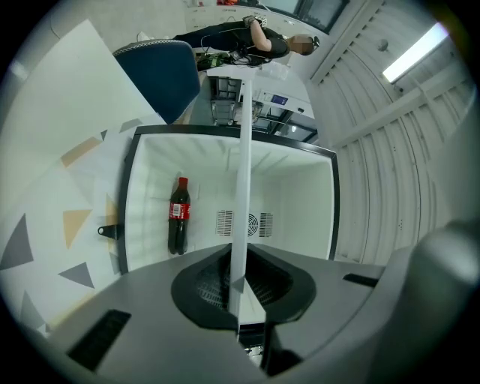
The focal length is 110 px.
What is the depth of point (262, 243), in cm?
37.4
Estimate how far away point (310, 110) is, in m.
2.684
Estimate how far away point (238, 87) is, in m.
2.145
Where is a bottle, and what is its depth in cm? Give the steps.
Pixel: (178, 216)
Endpoints: (169, 215), (189, 216)
Apparent span = sqrt((189 - 169)^2 + (216 - 215)^2) = 20 px
Real span: about 5.7 cm
Depth = focal length * real span / apparent span = 110 * 5.7 / 20 = 31.4 cm
